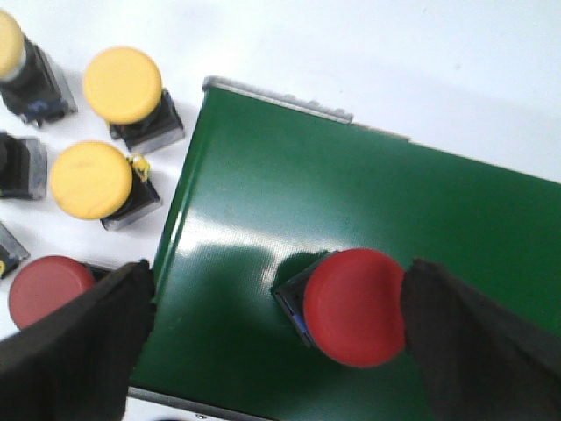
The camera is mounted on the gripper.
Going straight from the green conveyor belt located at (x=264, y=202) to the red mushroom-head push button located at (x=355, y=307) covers 87 millimeters.
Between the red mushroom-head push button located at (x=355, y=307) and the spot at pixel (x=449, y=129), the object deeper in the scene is the spot at pixel (x=449, y=129).
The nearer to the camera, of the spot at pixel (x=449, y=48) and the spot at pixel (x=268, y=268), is the spot at pixel (x=268, y=268).
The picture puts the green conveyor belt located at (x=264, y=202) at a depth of 219 millimeters.
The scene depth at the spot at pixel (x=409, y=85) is 309 millimeters.
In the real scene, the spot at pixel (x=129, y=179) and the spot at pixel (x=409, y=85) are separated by 205 millimeters, point to point.
